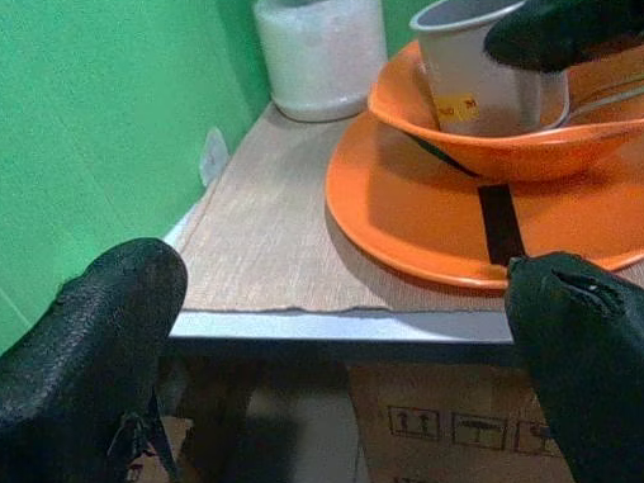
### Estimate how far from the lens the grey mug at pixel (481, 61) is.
27.3 centimetres.

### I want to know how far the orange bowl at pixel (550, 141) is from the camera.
23.7 centimetres.

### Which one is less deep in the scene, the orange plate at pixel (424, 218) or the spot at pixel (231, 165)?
The orange plate at pixel (424, 218).

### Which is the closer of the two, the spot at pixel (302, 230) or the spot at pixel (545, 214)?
The spot at pixel (545, 214).

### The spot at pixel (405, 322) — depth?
24.9 centimetres.

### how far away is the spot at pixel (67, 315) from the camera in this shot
6.8 centimetres.

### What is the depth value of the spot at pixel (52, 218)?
26.4 centimetres.

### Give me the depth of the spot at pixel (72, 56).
27.5 centimetres.

